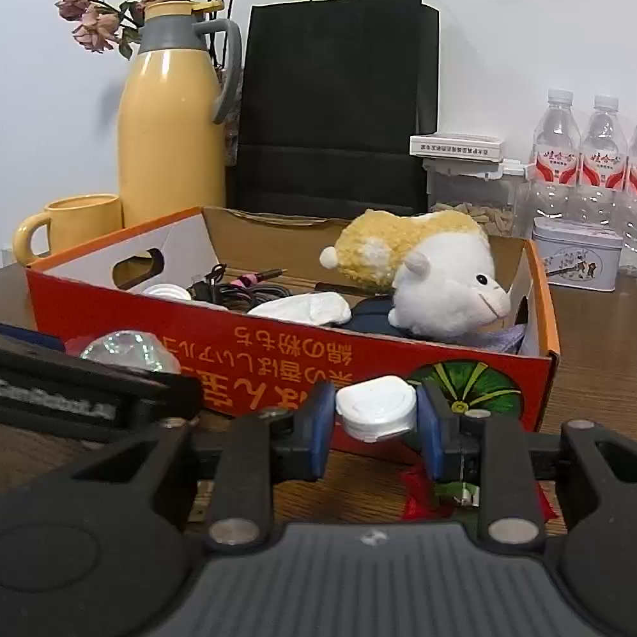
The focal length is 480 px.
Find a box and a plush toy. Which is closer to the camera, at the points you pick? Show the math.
Box: at (579, 255), depth ≈ 49.0 cm
Plush toy: at (373, 246), depth ≈ 30.4 cm
Compare the depths: 30.4 < 49.0
Closer: plush toy
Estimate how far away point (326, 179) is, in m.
0.584
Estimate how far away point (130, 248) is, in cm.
35.9
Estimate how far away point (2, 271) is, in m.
0.456
